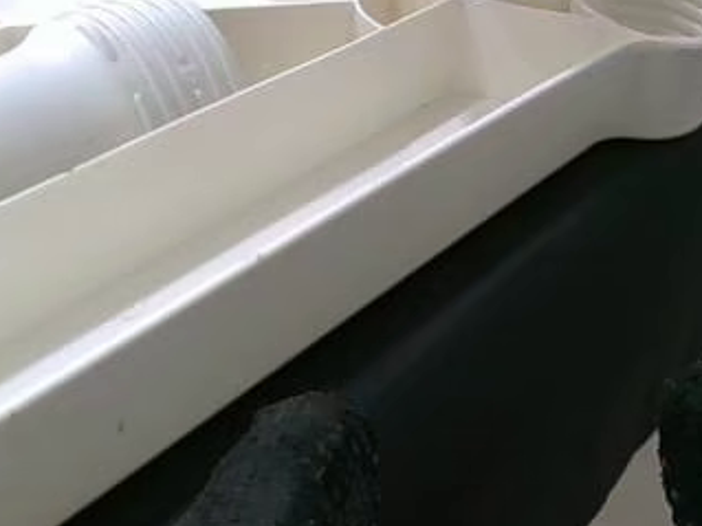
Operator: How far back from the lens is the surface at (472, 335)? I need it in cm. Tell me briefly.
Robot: In camera coordinates, the surface at (472, 335) has a depth of 20.6 cm.
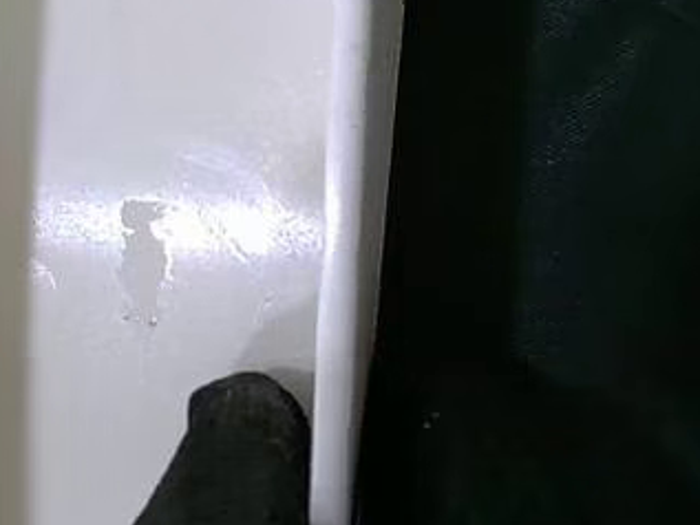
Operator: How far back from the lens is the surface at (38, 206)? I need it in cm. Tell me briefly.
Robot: In camera coordinates, the surface at (38, 206) has a depth of 13.0 cm.
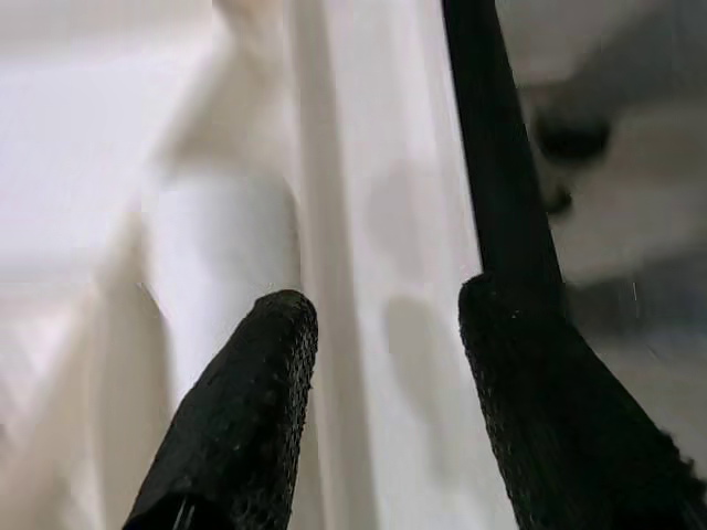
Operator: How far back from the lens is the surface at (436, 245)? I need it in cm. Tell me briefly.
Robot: In camera coordinates, the surface at (436, 245) has a depth of 14.8 cm.
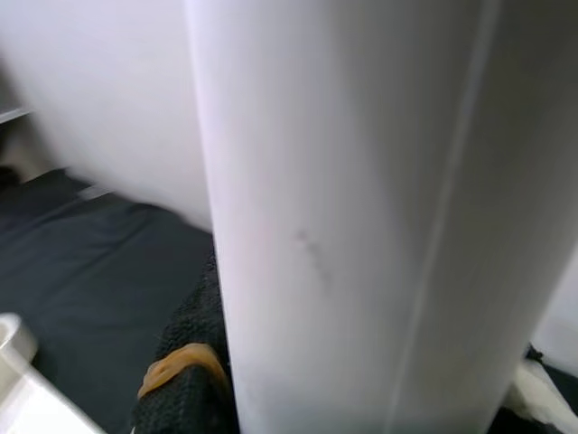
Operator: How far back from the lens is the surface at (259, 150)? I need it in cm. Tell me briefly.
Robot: In camera coordinates, the surface at (259, 150) has a depth of 5.0 cm.
